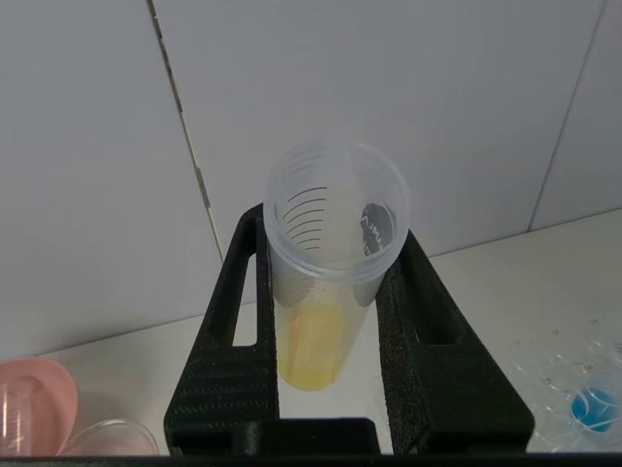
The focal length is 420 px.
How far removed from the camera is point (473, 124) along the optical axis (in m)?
0.437

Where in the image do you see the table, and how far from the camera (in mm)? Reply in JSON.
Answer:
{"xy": [589, 259], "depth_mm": 529}

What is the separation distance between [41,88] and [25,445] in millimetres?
335

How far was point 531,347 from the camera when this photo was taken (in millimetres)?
445

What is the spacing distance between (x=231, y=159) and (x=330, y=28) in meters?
0.141

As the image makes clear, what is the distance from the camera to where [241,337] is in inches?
18.73

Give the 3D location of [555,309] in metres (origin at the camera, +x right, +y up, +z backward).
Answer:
(0.271, -0.084, -0.479)

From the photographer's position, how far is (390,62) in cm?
37.2

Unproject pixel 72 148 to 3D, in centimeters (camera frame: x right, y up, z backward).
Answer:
(-20.3, 7.3, -34.2)

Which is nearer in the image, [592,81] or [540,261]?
[592,81]

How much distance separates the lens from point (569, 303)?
0.482 metres

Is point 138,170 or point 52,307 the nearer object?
point 138,170

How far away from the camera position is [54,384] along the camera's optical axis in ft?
1.297

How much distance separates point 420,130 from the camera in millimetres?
424

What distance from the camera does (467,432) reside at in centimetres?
6.4

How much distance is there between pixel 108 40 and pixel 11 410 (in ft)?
1.185

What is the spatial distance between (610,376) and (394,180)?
434 mm
